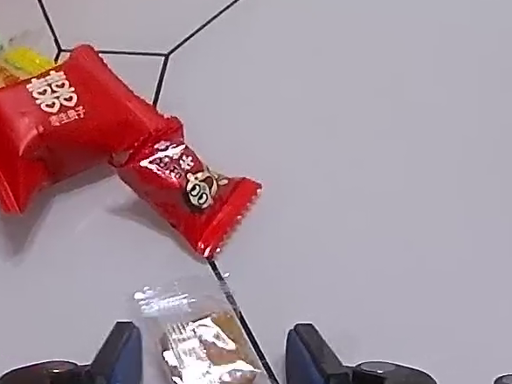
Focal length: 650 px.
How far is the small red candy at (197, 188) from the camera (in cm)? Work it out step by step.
True size ≈ 3.8 cm
Endpoints: (146, 138), (236, 226)
Size in pixels = √((236 - 146)² + (226 - 138)²) = 126 px
Distance = focal length · true size / size in pixels = 650 · 3.8 / 126 = 19.6 cm
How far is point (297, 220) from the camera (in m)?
0.20
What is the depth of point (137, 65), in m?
0.25
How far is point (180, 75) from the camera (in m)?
0.25
